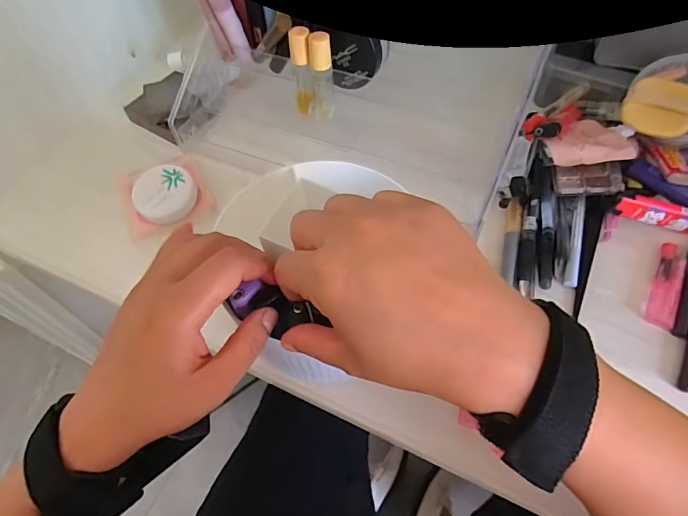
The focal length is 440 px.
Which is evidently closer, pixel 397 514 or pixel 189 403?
pixel 189 403

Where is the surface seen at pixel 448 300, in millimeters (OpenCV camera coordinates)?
(42, 17, 177)

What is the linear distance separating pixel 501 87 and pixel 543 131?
11.2 cm

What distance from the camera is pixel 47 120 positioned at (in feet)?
1.510

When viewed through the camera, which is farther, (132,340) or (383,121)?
(383,121)

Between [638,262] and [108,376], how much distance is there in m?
0.391

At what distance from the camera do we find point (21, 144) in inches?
17.31

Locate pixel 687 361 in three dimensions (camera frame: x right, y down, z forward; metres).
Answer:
(0.245, 0.074, 0.318)

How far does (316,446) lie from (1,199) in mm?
426

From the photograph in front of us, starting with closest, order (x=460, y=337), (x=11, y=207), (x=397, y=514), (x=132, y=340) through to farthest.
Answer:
(x=460, y=337) < (x=132, y=340) < (x=11, y=207) < (x=397, y=514)

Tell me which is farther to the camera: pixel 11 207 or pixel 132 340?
pixel 11 207

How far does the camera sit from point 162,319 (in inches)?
8.25

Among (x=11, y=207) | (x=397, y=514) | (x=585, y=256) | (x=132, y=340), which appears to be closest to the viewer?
(x=132, y=340)

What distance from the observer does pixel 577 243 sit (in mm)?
369

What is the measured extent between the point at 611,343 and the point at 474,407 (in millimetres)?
217

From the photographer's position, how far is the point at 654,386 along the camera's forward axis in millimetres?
311

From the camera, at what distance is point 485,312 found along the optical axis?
17.6 centimetres

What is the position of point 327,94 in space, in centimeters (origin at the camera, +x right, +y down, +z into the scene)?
(-1.6, -15.1, 40.4)

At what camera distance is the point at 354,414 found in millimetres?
313

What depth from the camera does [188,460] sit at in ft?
3.399

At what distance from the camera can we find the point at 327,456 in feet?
1.663

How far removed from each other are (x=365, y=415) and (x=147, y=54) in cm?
51.4
